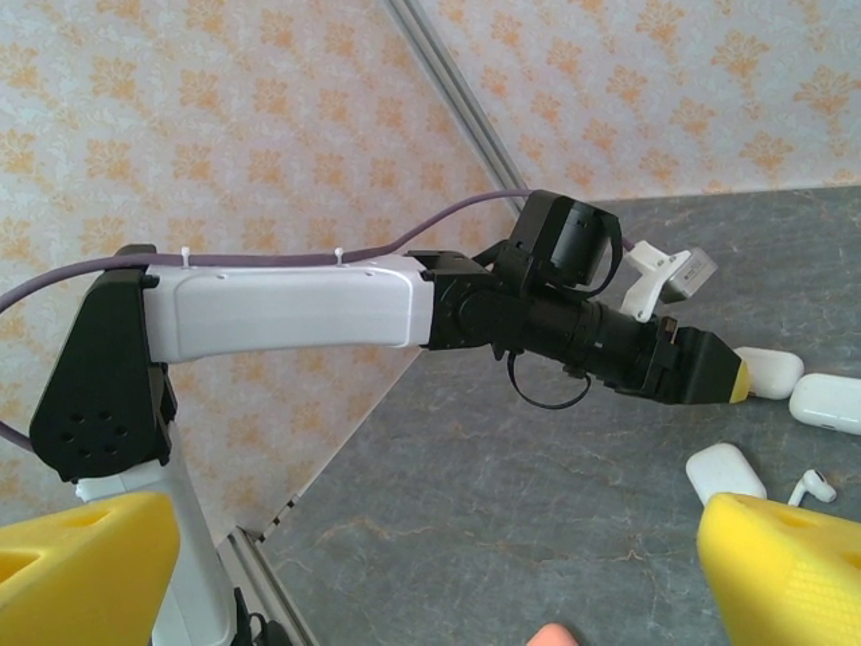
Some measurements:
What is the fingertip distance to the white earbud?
39.5 cm
